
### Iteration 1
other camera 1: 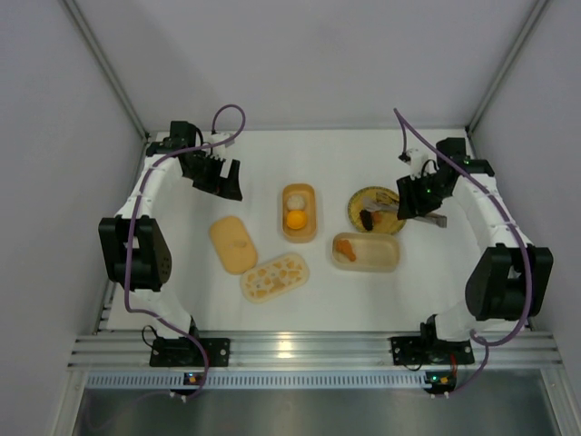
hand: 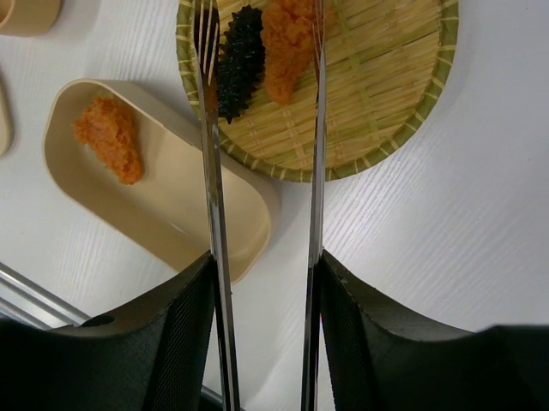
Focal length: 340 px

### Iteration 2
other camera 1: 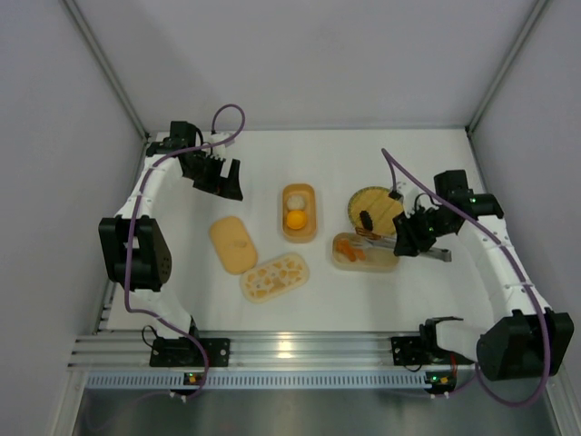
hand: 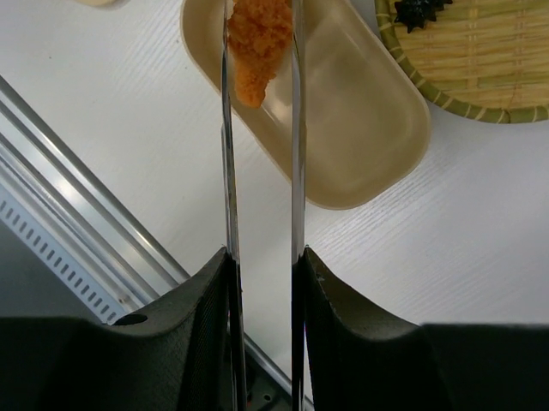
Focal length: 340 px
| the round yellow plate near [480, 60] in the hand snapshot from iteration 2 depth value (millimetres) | 216 |
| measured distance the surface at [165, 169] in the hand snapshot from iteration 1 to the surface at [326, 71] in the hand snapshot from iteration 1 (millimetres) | 154 |
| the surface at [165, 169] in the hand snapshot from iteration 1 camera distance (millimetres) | 288 |
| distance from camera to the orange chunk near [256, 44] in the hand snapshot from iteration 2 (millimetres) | 201 |
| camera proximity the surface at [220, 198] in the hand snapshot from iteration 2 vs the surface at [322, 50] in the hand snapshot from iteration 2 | surface at [322, 50] in the hand snapshot from iteration 2 |
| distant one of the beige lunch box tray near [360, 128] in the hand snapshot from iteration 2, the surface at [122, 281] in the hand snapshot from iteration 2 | surface at [122, 281] in the hand snapshot from iteration 2 |
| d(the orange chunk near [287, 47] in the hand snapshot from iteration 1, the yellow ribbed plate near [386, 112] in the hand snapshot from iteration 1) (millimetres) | 77 |
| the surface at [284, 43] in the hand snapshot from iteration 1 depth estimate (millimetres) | 203 |
